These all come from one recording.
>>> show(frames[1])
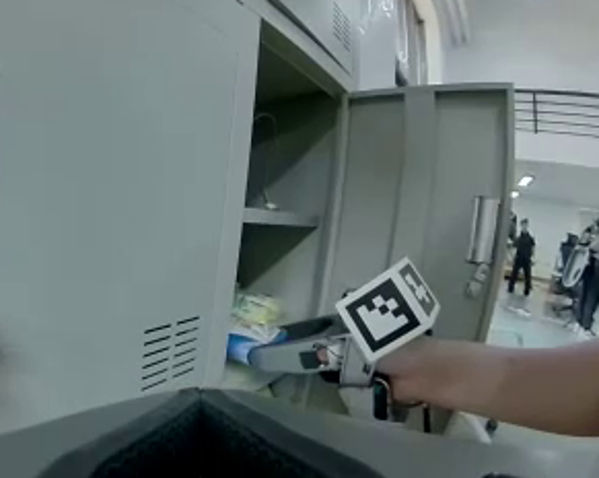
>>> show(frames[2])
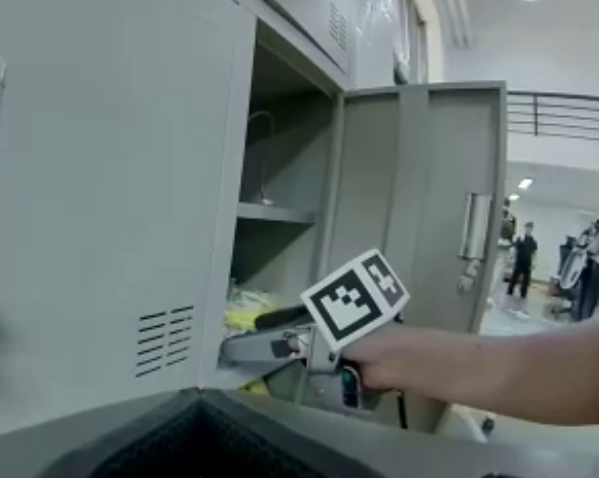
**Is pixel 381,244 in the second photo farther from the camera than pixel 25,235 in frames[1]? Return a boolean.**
True

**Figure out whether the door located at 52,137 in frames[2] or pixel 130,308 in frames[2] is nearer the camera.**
The door located at 52,137 in frames[2].

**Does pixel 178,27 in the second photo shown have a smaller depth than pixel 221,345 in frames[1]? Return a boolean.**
True

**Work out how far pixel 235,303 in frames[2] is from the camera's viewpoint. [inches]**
19.7 inches.

